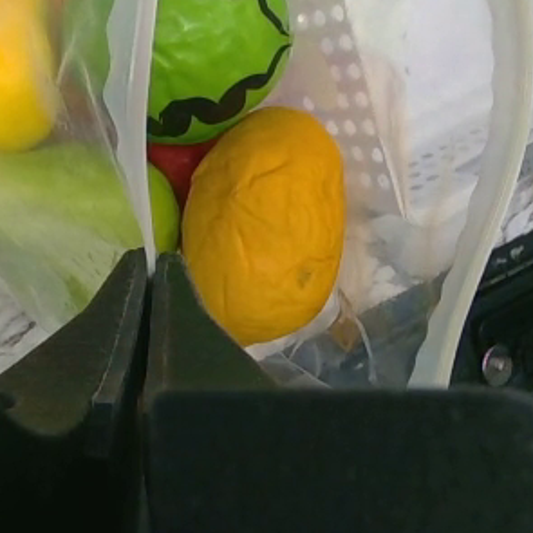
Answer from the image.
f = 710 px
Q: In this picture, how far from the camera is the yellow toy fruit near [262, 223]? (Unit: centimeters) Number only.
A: 23.4
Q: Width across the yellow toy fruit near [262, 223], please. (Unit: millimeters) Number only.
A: 56
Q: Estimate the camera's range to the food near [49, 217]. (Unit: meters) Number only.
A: 0.228
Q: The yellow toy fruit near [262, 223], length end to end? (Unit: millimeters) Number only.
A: 81
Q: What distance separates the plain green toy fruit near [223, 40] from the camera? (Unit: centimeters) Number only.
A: 22.7
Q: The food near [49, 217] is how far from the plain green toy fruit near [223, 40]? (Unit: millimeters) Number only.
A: 79
